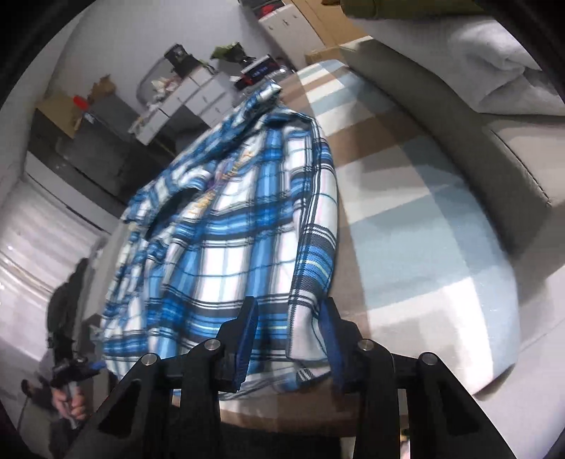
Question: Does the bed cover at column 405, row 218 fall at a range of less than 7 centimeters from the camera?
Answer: No.

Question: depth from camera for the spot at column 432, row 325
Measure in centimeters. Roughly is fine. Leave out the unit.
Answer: 9

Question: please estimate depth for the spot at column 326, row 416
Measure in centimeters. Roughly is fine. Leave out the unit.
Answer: 10

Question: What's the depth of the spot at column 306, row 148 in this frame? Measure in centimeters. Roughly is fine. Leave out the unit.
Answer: 19

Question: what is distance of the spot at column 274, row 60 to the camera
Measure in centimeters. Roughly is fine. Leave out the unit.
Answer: 100

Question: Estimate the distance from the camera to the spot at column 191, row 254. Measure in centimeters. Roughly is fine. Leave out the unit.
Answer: 21

